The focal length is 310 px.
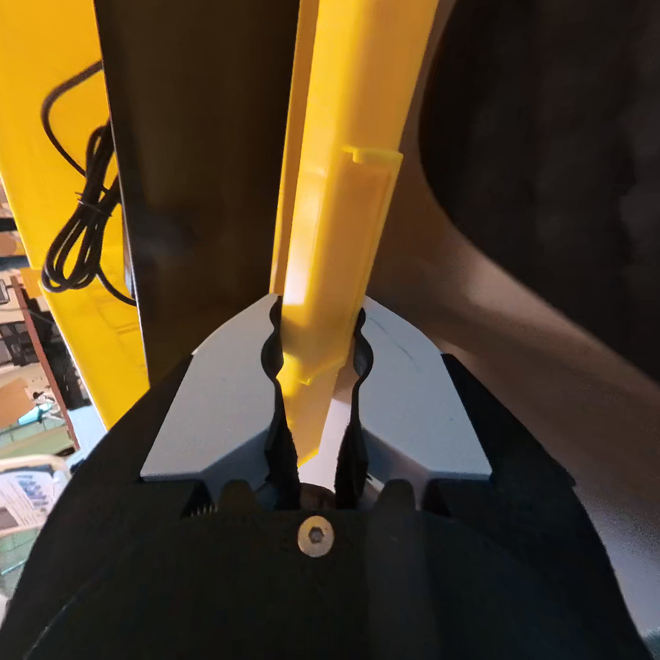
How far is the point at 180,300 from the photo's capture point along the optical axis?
0.14m

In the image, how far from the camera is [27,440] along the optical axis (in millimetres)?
3754

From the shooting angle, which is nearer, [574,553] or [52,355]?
[574,553]

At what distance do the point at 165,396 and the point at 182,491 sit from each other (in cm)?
2.7

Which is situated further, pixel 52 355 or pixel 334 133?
pixel 52 355

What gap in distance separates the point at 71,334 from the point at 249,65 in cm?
22.4

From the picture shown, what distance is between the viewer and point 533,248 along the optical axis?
0.08 metres

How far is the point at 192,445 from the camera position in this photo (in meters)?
0.07

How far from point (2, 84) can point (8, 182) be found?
0.208 ft

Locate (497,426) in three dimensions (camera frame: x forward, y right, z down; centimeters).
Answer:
(7.3, 3.8, 2.2)

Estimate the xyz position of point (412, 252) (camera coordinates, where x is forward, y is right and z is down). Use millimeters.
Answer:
(123, 32, -31)

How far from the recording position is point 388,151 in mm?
80

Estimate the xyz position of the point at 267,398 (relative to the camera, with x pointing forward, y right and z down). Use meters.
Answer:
(0.078, -0.016, 0.017)

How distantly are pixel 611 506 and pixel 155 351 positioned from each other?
18.3 centimetres

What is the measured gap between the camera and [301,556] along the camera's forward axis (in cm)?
4.8

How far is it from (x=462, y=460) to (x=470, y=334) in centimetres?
6.1

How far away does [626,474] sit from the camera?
0.314ft

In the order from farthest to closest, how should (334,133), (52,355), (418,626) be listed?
(52,355)
(334,133)
(418,626)

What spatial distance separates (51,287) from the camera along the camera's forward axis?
17.8 cm

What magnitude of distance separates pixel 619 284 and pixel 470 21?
2.83 inches

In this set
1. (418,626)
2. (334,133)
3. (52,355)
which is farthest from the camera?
(52,355)

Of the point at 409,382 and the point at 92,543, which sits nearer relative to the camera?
the point at 92,543

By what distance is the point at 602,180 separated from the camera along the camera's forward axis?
0.221 feet
